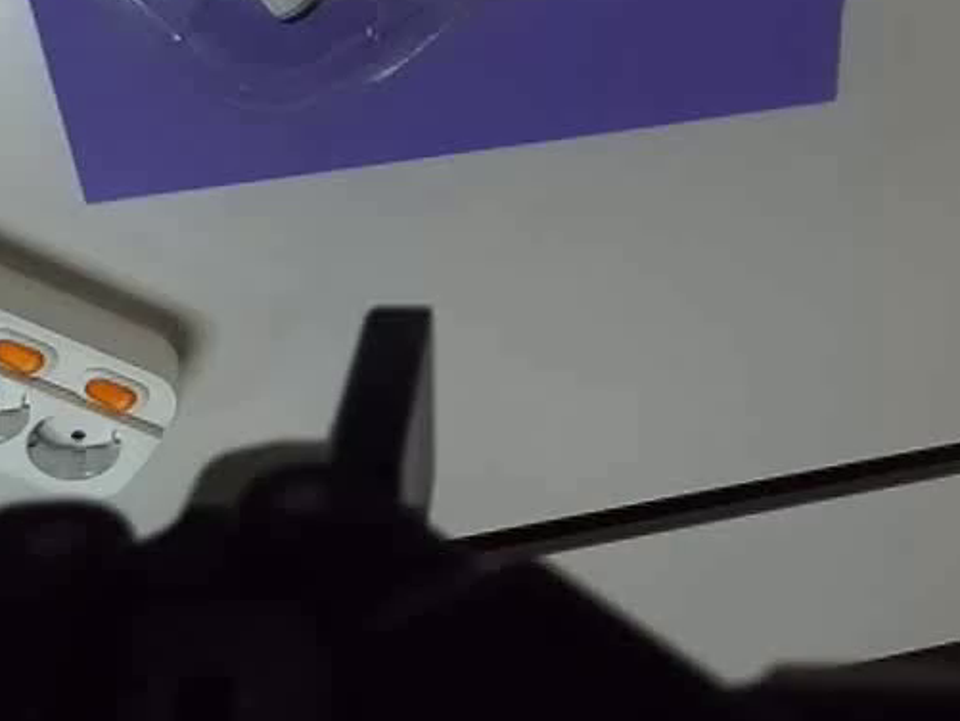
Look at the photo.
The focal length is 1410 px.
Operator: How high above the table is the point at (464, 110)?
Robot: 0.0 centimeters.
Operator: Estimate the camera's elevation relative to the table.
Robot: 52.3 centimeters.
